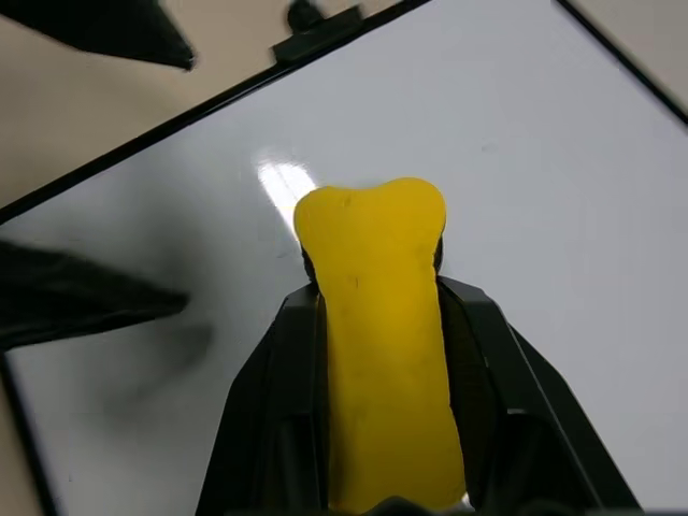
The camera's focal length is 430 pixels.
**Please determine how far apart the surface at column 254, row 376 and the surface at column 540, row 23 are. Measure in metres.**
0.144 m.

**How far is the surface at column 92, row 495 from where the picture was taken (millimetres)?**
105 mm.

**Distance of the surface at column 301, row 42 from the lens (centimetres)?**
13.6 cm.

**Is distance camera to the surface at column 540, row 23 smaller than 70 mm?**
No.

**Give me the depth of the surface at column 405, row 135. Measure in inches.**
5.1 in.

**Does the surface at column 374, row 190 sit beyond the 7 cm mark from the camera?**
Yes.

